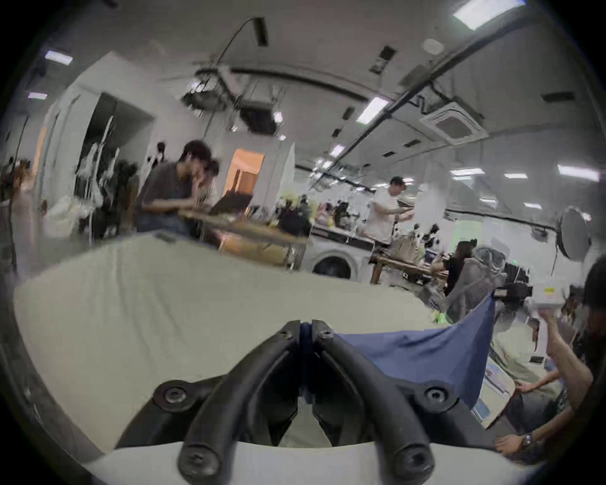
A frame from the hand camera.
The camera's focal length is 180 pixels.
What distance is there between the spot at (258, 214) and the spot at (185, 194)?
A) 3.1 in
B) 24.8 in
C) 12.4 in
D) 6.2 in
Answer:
B) 24.8 in
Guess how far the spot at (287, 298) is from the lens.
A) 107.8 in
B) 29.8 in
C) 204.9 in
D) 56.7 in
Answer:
B) 29.8 in
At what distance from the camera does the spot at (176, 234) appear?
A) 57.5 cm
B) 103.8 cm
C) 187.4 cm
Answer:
B) 103.8 cm
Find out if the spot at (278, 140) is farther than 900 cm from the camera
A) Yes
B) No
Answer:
B) No
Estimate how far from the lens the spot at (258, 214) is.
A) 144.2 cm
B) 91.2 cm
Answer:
A) 144.2 cm
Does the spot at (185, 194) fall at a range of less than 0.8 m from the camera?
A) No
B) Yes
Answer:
A) No
